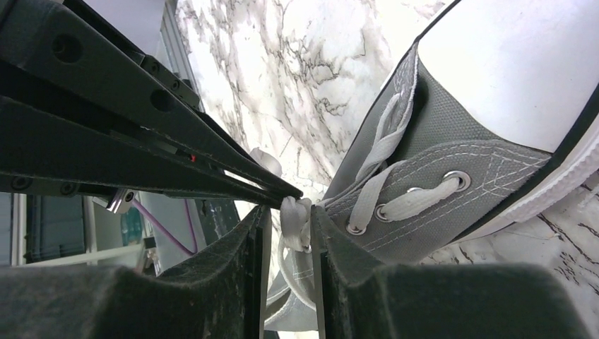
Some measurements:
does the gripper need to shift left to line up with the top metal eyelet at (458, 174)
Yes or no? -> No.
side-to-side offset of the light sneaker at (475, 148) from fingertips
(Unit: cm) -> Right 6.6 centimetres.
